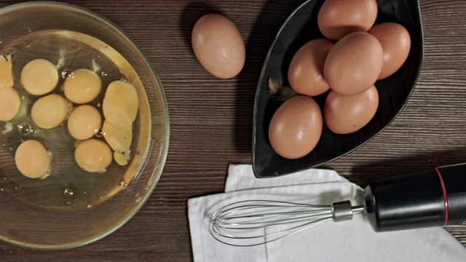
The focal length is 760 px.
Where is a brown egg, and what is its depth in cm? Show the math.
Location: (218, 46)
Edge pixels: (204, 15), (233, 76)
Apparent size = sqrt((233 - 204)^2 + (76 - 15)^2) = 68 px
True size ≈ 5.9 cm
Distance = focal length * true size / apparent size = 760 * 5.9 / 68 = 65.9 cm
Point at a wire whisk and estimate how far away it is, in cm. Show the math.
Location: (271, 219)
Edge pixels: (209, 228), (363, 207)
Apparent size = sqrt((363 - 209)^2 + (228 - 207)^2) = 155 px
True size ≈ 14.6 cm
Distance = focal length * true size / apparent size = 760 * 14.6 / 155 = 71.6 cm
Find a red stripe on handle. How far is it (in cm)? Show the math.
Location: (444, 196)
Edge pixels: (437, 168), (448, 222)
Apparent size = sqrt((448 - 437)^2 + (222 - 168)^2) = 55 px
True size ≈ 4.7 cm
Distance = focal length * true size / apparent size = 760 * 4.7 / 55 = 64.9 cm
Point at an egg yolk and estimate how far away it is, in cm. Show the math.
Location: (120, 103)
Edge pixels: (119, 80), (121, 126)
Apparent size = sqrt((121 - 119)^2 + (126 - 80)^2) = 46 px
True size ≈ 4.1 cm
Distance = focal length * true size / apparent size = 760 * 4.1 / 46 = 67.7 cm
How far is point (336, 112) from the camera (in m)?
0.645
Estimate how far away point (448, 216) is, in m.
0.649
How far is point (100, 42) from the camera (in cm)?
67.6
